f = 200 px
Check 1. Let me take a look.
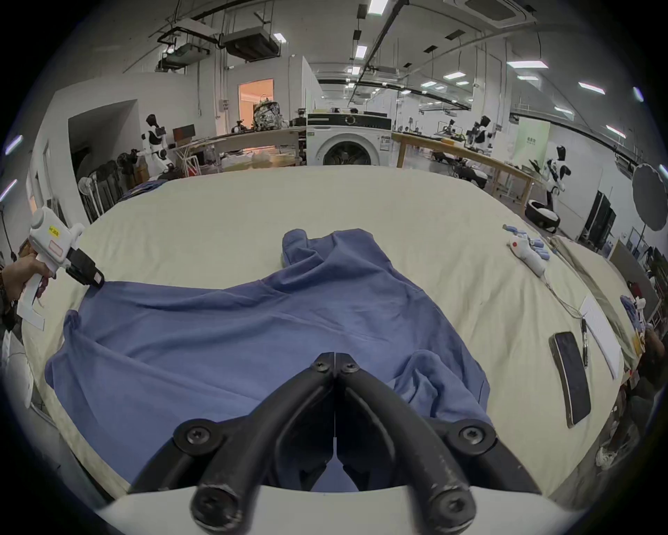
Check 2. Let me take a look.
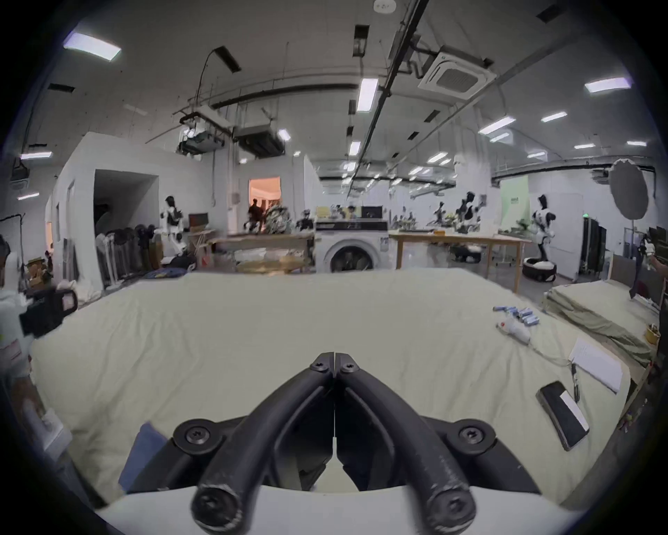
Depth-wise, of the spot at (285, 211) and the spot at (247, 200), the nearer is the spot at (285, 211).
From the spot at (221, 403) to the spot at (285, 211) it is 66.0 inches.
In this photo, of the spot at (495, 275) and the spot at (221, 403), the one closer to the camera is the spot at (221, 403).
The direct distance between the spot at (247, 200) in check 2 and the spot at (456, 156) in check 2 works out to 295.0 inches.
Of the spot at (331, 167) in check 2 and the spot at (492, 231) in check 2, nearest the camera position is the spot at (492, 231) in check 2.
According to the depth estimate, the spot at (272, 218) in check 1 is 16.4 inches from the camera.
